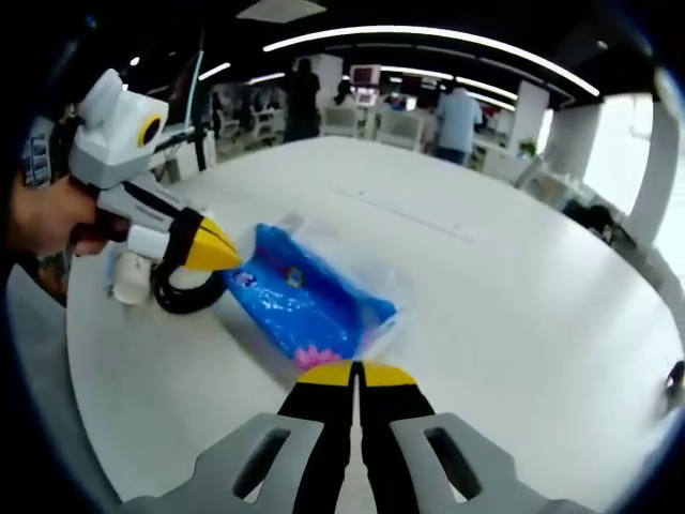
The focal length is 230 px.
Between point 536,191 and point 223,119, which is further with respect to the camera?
point 223,119

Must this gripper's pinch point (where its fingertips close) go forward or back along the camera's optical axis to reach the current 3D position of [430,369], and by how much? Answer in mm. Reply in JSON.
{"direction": "forward", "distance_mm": 48}

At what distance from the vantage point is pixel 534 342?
193mm

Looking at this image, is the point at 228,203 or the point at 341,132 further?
the point at 341,132

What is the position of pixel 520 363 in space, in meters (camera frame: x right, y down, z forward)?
(0.180, 0.110, 0.174)

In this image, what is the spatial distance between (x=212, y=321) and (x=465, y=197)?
1.879ft

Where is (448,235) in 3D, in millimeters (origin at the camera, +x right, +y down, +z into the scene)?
(161, -43, 352)

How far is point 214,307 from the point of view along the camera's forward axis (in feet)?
0.674

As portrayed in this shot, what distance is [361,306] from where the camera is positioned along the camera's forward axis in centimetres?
14.8

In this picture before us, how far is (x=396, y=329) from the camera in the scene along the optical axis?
0.209 meters

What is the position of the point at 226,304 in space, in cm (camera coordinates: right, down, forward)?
(-13.3, 4.6, 21.1)

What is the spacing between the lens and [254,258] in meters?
0.180

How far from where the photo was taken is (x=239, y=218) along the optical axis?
13.50 inches

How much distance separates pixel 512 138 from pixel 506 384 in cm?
569.4

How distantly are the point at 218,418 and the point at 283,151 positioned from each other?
2.616ft

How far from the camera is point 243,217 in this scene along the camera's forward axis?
1.136 ft

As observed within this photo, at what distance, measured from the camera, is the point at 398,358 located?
0.185m

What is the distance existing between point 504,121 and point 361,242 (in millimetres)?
5910

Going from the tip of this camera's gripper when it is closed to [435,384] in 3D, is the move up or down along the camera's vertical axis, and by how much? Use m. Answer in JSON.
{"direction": "down", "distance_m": 0.051}

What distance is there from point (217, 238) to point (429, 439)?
0.180 meters

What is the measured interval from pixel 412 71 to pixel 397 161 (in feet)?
16.295

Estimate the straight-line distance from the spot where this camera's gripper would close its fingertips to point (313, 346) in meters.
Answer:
0.039

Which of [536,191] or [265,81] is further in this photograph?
[265,81]

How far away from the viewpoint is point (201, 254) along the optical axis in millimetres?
136

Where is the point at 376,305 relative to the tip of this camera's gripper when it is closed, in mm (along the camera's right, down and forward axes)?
(4, -27, 16)

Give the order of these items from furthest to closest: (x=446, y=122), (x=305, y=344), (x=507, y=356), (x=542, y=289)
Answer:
(x=446, y=122) → (x=542, y=289) → (x=507, y=356) → (x=305, y=344)

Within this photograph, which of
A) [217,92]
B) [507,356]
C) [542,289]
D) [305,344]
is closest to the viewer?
[305,344]
